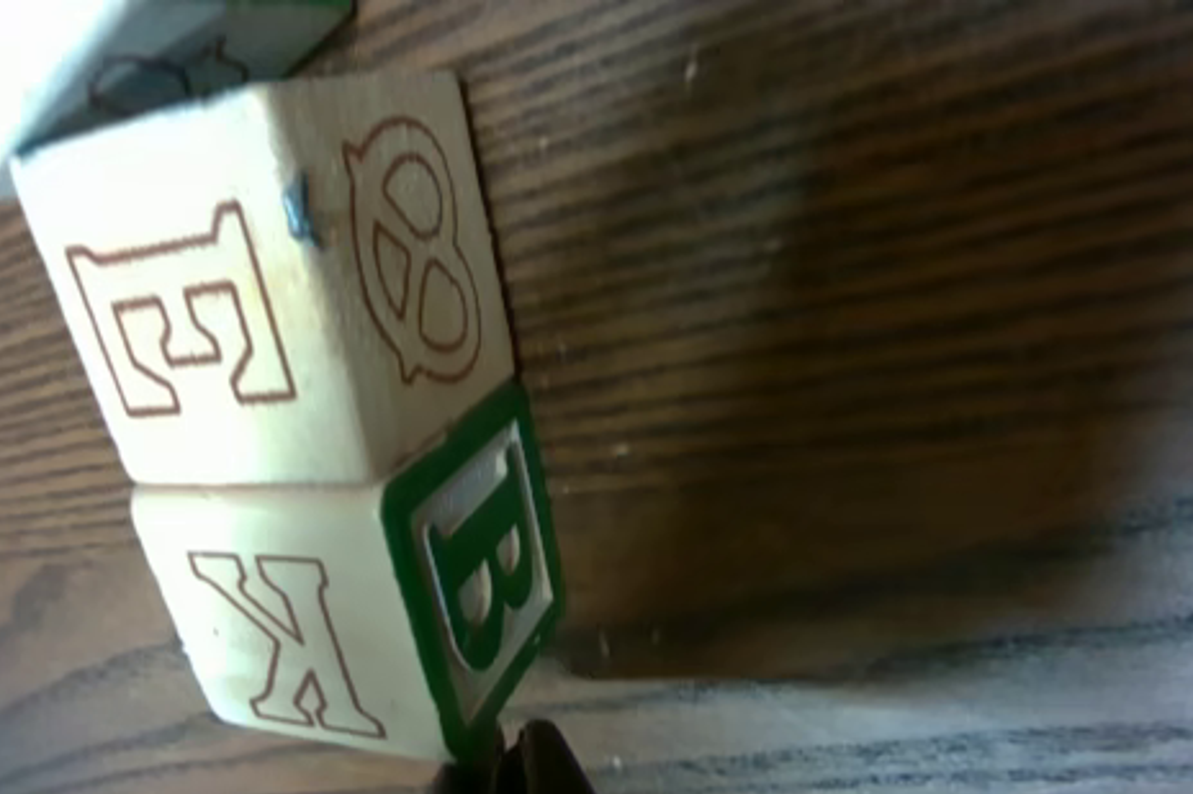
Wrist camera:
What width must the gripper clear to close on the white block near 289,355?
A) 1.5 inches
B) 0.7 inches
A
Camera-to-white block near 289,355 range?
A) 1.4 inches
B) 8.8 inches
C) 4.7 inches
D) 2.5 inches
D
